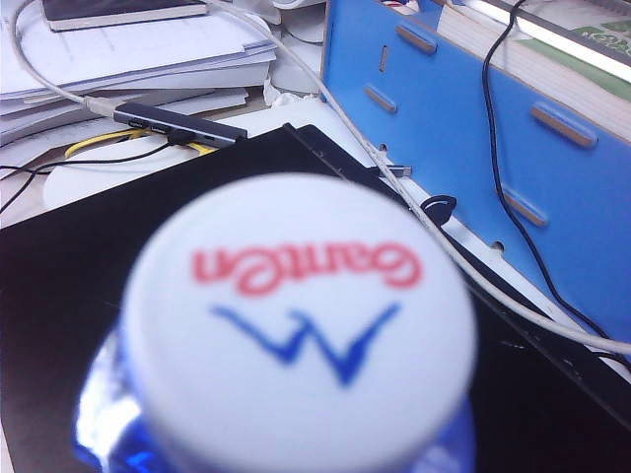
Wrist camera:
1. Camera distance of the black lid seen at <59, 286>?
~25.4 cm
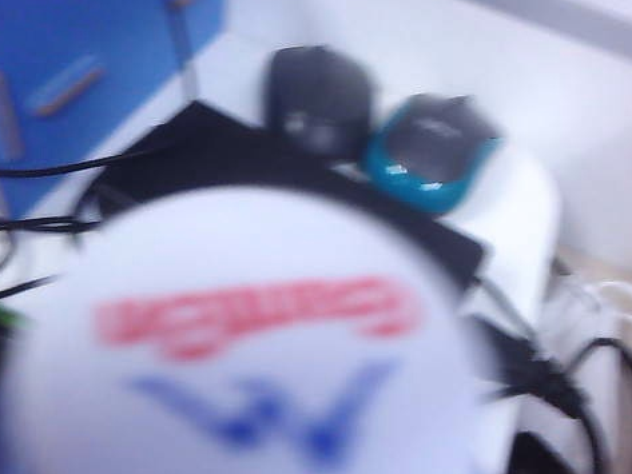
2. Camera distance of point <96, 210>?
~26.3 cm
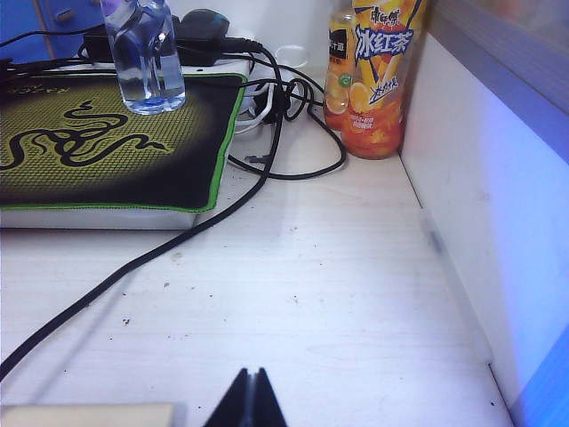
3. Camera distance of point <142, 279>?
~29.9 cm
